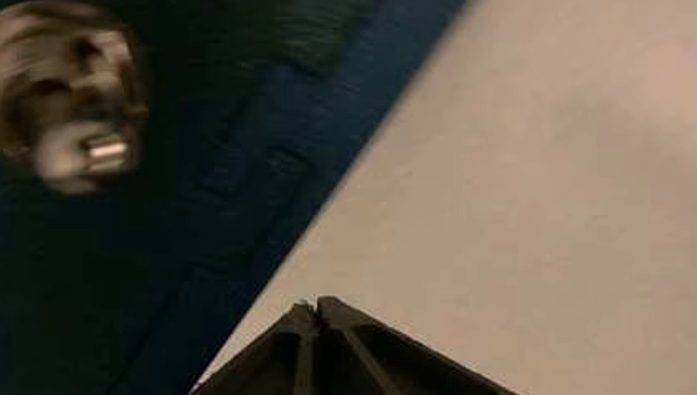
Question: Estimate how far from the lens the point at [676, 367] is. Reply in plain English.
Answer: The depth is 29.0 centimetres.

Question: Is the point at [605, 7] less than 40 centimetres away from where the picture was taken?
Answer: Yes

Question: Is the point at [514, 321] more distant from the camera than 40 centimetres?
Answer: No

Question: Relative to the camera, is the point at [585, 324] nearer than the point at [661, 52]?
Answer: No

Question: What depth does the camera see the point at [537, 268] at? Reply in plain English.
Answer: The point at [537, 268] sits about 23.4 centimetres away.

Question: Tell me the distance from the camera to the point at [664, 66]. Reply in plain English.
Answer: 20.8 centimetres from the camera.

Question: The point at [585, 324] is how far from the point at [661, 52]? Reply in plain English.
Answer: Estimated: 9.9 centimetres.

